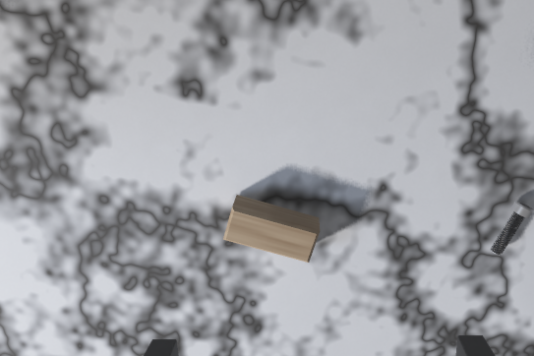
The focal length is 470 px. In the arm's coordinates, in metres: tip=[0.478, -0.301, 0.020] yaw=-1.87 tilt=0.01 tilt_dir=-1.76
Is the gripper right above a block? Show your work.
Block: at (272, 228)
Where the gripper would land: (311, 236)
Error right in the image ≈ -0.018 m
Error up in the image ≈ 0.005 m
Image right, in the arm's axes = (cos(yaw), sin(yaw)) = (cos(-1.87), sin(-1.87)) = (-0.295, -0.956)
Image up, in the arm's axes = (-sin(yaw), cos(yaw)) = (0.956, -0.295)
Move = error right * image right + error up * image up = -0.018 * (-0.295, -0.956) + 0.005 * (0.956, -0.295) = (0.010, 0.016) m
Goal = tip + move = (0.478, -0.301) + (0.010, 0.016) = (0.488, -0.285) m
Length of the move = sqrt(0.010^2 + 0.016^2) = 0.019 m
Lined up (within 0.02 m)? 0.019 < 0.02, so yes
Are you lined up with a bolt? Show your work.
Bolt: at (511, 226)
Where the gripper would land: (311, 236)
Error right in the image ≈ 0.095 m
Error up in the image ≈ -0.003 m
Image right, in the arm's axes = (cos(yaw), sin(yaw)) = (cos(-1.87), sin(-1.87)) = (-0.295, -0.956)
Image up, in the arm's axes = (-sin(yaw), cos(yaw)) = (0.956, -0.295)
Move = error right * image right + error up * image up = 0.095 * (-0.295, -0.956) + (-0.003) * (0.956, -0.295) = (-0.031, -0.090) m
Goal = tip + move = (0.478, -0.301) + (-0.031, -0.090) = (0.447, -0.391) m
Length of the move = sqrt((-0.031)^2 + (-0.090)^2) = 0.095 m
Lined up (within 0.02 m)? 0.095 >= 0.02, so no
